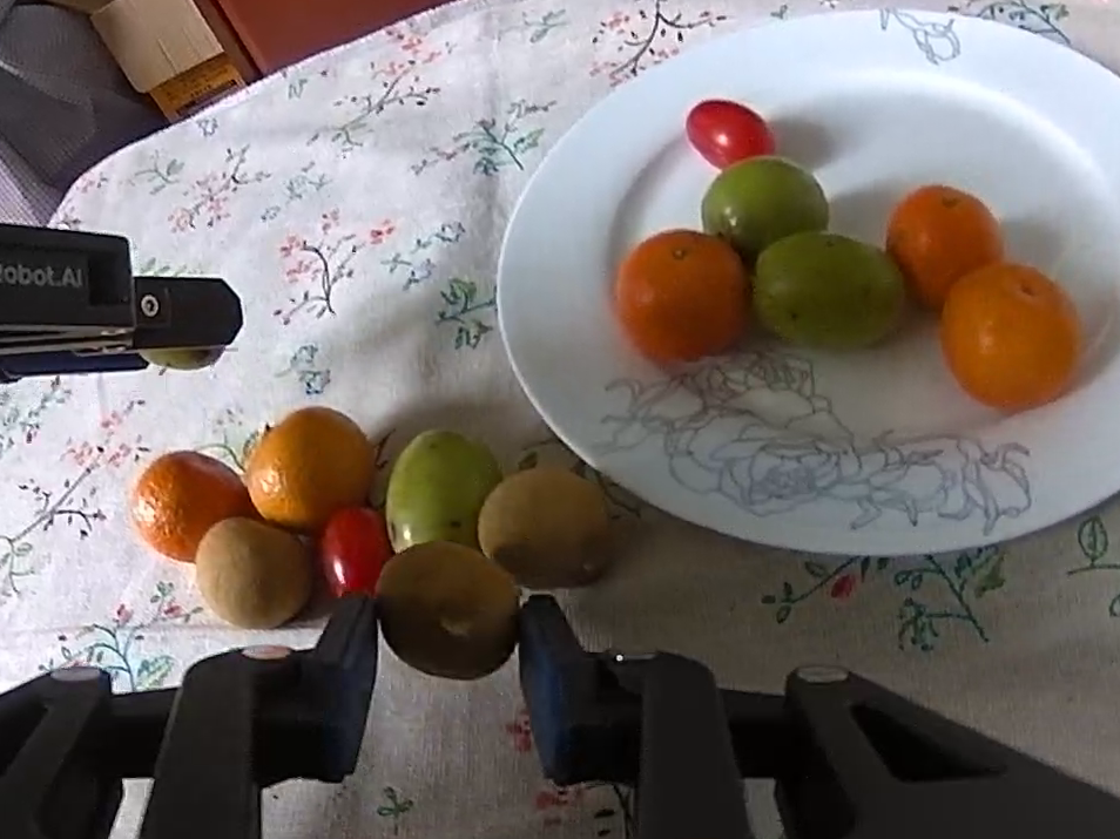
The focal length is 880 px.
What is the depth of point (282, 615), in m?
0.205
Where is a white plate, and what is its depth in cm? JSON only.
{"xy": [868, 453], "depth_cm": 16.8}
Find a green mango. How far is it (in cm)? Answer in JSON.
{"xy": [444, 474], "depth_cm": 19.5}
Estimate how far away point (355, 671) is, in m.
0.113
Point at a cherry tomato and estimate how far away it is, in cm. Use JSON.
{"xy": [724, 130], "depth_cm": 23.1}
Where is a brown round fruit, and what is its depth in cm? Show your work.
Location: (444, 602)
Edge pixels: (447, 541), (447, 677)
Size in the image = 677 − 541 = 136 px
True size ≈ 2.3 cm
Depth = focal length × true size ÷ size in the image = 880 × 2.3 ÷ 136 = 14.9 cm
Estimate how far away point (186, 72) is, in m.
0.554
